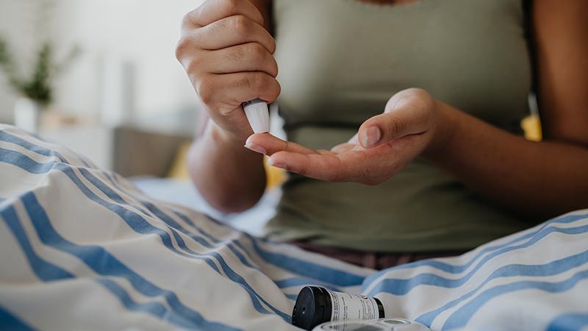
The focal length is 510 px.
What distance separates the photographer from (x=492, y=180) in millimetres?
652

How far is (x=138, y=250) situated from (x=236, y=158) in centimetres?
36

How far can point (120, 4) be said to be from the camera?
2.82m

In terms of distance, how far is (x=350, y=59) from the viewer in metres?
0.73

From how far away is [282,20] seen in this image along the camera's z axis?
80 centimetres

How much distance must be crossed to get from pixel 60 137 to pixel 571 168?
6.08ft

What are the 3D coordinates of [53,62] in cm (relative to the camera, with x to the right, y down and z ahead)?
(-135, -57, 287)

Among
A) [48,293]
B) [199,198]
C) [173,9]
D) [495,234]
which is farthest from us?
[173,9]

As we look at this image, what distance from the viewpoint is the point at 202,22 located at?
1.56 ft

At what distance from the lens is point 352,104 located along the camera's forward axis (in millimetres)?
724

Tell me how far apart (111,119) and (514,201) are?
2.52 m

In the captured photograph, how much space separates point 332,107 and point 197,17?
29cm

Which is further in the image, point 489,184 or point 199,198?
point 199,198

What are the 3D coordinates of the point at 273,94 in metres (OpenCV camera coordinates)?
(-0.02, -0.07, 0.47)

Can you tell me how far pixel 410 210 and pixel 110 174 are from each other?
0.38 metres

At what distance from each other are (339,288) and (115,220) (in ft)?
0.80

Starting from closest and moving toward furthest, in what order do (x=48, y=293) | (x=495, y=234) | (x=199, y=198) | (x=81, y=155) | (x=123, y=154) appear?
(x=48, y=293), (x=81, y=155), (x=495, y=234), (x=199, y=198), (x=123, y=154)

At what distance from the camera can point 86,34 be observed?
9.76 feet

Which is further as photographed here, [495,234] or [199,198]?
[199,198]

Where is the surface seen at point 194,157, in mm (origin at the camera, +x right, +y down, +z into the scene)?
(-154, -12, 793)

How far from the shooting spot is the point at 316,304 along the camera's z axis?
0.38m

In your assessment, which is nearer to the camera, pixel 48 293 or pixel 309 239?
pixel 48 293

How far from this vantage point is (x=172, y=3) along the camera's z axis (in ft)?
8.39
